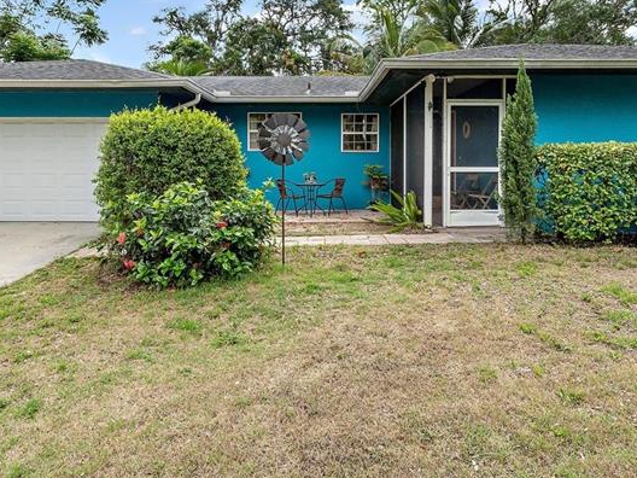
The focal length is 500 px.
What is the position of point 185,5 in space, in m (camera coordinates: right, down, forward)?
(-6.98, -12.30, 24.76)

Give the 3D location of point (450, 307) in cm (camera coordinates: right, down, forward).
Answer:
(108, 52, 424)

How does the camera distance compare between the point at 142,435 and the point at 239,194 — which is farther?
the point at 239,194

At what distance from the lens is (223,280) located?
4.95m

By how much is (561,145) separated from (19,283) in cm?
642

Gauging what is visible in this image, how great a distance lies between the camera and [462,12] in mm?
20026

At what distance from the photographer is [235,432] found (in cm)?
255

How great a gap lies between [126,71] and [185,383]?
26.2 feet

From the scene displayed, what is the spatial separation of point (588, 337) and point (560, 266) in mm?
1974

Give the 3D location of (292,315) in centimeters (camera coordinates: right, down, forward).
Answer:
(-21, 57, 410)

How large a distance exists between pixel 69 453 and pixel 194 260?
8.82ft

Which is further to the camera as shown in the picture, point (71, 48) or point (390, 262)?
point (71, 48)

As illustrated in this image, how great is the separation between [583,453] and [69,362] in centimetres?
295

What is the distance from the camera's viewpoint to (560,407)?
8.91 feet

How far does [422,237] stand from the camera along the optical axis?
713cm

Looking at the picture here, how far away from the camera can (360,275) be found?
5201mm

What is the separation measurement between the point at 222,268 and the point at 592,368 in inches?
126

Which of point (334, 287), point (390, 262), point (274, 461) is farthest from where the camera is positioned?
point (390, 262)

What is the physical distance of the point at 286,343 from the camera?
3582 millimetres

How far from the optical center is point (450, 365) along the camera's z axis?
10.5ft

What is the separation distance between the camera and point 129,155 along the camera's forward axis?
5292 mm

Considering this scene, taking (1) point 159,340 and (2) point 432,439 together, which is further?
(1) point 159,340

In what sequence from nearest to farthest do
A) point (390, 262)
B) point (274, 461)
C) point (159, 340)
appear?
point (274, 461), point (159, 340), point (390, 262)
